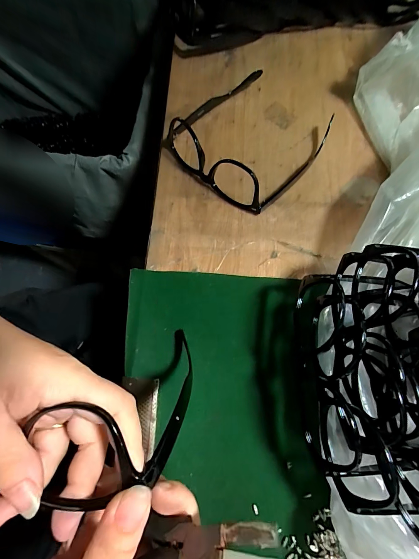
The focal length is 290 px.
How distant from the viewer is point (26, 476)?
135 mm

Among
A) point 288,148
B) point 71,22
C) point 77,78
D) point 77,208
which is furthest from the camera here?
point 77,78

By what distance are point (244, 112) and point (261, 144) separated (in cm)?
5.5

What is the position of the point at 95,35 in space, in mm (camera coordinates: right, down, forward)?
(-234, -502, 590)

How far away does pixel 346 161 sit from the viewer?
13.28 inches

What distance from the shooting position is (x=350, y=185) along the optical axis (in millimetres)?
325

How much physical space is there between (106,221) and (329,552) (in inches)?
20.84

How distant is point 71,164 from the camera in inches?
17.23

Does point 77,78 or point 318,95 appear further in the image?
point 77,78

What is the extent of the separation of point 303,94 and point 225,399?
0.38 m

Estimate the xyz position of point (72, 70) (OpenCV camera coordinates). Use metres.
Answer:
(-0.336, -0.515, 0.704)

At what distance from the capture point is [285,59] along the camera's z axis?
1.262 feet

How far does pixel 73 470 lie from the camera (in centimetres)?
14.8

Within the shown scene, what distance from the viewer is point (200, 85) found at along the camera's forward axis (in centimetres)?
38.6

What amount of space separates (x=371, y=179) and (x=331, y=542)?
34.7cm

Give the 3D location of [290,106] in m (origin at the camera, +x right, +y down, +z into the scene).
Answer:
(0.102, -0.218, 0.361)

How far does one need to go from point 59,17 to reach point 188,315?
2.306 ft

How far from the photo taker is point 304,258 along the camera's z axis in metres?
0.30

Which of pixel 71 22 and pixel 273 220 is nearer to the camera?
pixel 273 220

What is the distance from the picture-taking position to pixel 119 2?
20.88 inches

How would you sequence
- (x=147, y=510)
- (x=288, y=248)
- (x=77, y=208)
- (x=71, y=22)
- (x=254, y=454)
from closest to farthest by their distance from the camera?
(x=147, y=510), (x=254, y=454), (x=288, y=248), (x=77, y=208), (x=71, y=22)

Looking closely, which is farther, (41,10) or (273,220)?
(41,10)

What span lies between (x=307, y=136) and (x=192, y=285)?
0.771 ft
